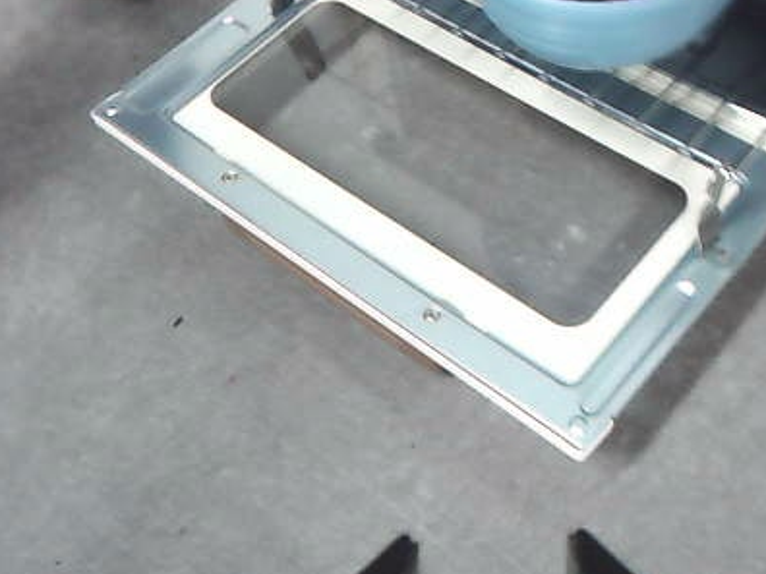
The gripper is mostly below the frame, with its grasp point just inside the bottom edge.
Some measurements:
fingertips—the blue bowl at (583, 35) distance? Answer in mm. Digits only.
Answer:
240
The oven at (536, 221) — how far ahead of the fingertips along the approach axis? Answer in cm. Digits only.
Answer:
30.9
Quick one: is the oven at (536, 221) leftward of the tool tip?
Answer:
nope
